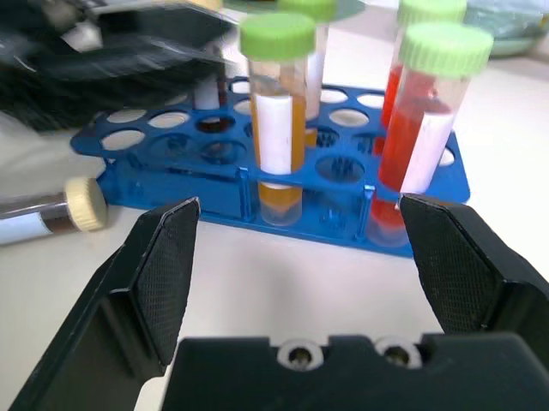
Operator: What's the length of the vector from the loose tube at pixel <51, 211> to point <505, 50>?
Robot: 51.7 centimetres
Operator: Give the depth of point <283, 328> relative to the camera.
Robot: 16.6 centimetres
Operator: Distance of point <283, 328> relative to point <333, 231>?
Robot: 6.9 centimetres
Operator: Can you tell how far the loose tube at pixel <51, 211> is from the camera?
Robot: 19.5 centimetres
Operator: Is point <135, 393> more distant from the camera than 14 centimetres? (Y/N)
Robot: N
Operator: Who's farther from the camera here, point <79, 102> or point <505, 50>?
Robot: Point <505, 50>
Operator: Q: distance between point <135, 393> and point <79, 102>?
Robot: 10.8 centimetres
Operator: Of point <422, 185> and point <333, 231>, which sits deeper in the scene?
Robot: Point <333, 231>
